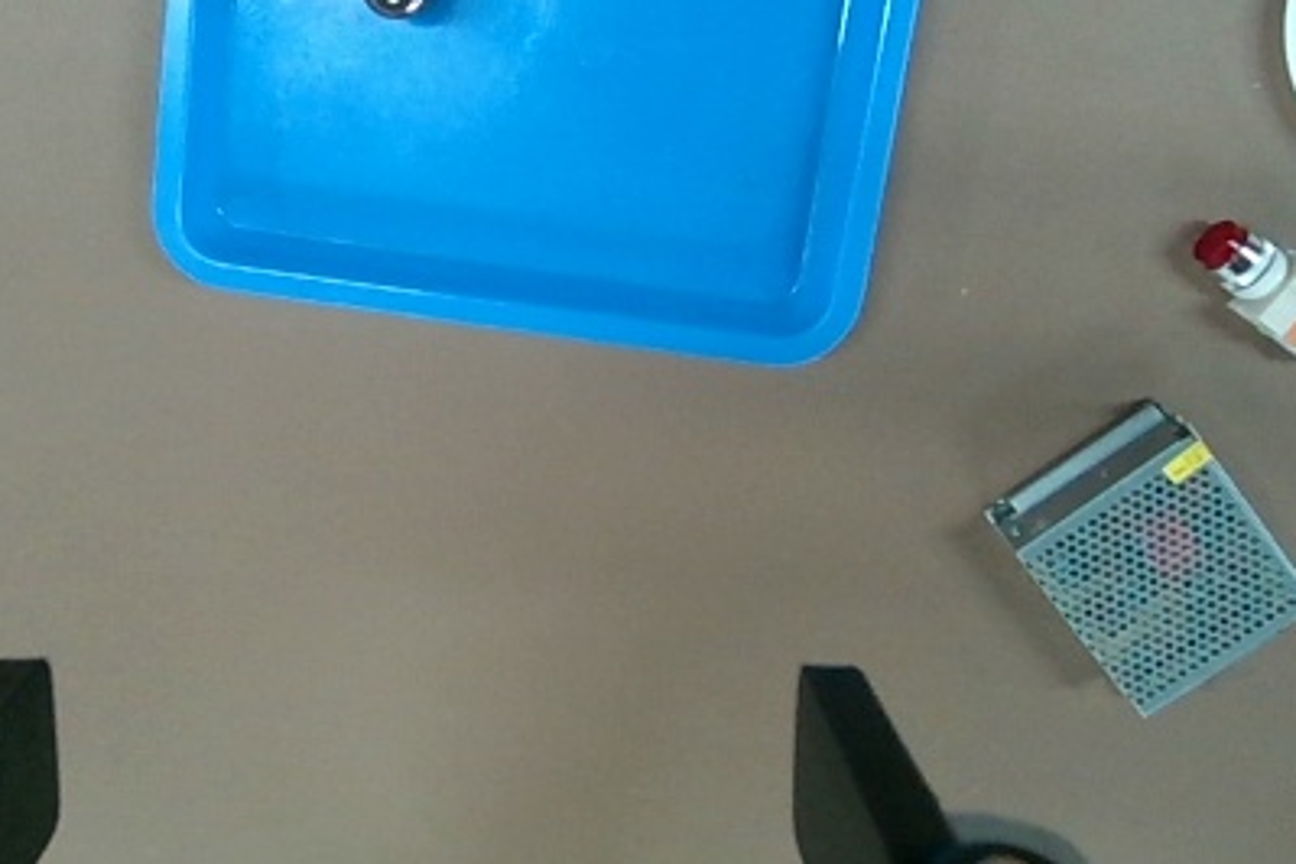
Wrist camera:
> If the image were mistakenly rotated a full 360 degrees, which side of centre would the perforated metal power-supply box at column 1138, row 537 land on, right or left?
right
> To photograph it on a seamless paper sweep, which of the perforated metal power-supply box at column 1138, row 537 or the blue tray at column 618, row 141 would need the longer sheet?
the blue tray
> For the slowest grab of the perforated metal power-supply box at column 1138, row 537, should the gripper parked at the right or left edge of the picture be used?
left
